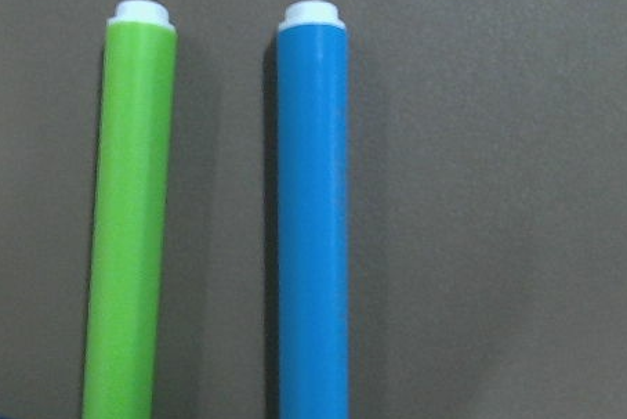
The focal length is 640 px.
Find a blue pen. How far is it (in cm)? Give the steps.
Position in the image: (314, 347)
Opposite edges: (280, 257), (346, 257)
Apparent size = 346 - 280 = 66 px
Real size ~ 1.4 cm
Distance from the camera = focal length * real size / apparent size = 640 * 1.4 / 66 = 13.6 cm
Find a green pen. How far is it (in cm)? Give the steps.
Position in the image: (141, 39)
Opposite edges: (92, 255), (160, 259)
Apparent size = sqrt((160 - 92)**2 + (259 - 255)**2) = 68 px
Real size ~ 1.6 cm
Distance from the camera = focal length * real size / apparent size = 640 * 1.6 / 68 = 15.1 cm
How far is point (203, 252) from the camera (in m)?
0.155
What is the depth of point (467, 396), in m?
0.153
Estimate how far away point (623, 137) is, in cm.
15.2
